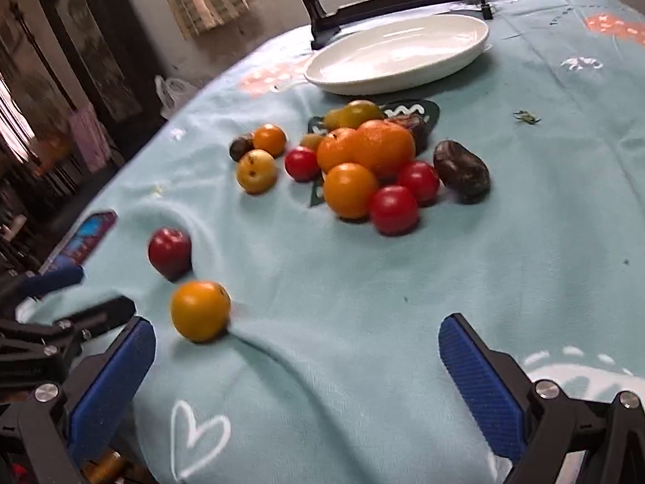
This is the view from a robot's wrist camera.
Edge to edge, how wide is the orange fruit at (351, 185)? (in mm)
The orange fruit at (351, 185): about 33 mm.
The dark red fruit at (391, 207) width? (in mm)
I'd estimate 31 mm.
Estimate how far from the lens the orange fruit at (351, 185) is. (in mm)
The camera is 221 mm from the orange fruit at (351, 185).
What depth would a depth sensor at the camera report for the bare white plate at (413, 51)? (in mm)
The camera is 421 mm from the bare white plate at (413, 51).
